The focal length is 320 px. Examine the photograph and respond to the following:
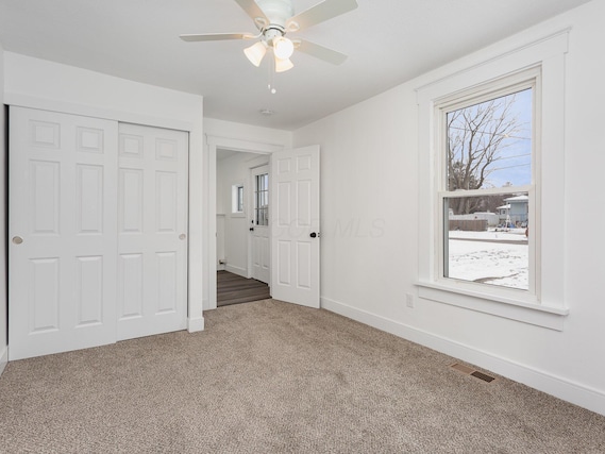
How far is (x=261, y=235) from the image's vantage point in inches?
233

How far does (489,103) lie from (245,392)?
2.88 meters

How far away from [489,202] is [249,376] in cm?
232

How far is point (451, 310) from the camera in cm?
269

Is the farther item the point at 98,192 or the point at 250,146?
the point at 250,146

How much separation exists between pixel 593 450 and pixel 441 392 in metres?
0.77

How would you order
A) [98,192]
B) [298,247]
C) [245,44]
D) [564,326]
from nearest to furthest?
[564,326], [245,44], [98,192], [298,247]

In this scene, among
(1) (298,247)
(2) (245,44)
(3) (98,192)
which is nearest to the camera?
(2) (245,44)

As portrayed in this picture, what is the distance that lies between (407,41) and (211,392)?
2.88 metres

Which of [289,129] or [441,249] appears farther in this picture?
[289,129]

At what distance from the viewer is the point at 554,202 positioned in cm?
204

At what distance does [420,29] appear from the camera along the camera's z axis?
2194 millimetres

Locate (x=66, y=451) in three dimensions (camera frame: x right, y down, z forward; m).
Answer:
(-1.17, 1.11, 1.64)

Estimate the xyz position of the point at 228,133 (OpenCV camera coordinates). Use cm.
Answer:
(-99, -126, 435)

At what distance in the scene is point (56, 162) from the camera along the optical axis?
282cm

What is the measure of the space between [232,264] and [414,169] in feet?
15.9

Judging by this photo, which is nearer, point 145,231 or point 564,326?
point 564,326

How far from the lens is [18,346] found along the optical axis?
107 inches

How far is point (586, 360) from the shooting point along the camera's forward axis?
1.90m

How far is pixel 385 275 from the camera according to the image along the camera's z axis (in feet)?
10.9

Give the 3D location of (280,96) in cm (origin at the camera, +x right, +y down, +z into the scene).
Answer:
(-23, -140, 343)

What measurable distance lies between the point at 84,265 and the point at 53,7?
196 cm

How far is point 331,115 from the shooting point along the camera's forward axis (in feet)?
13.4
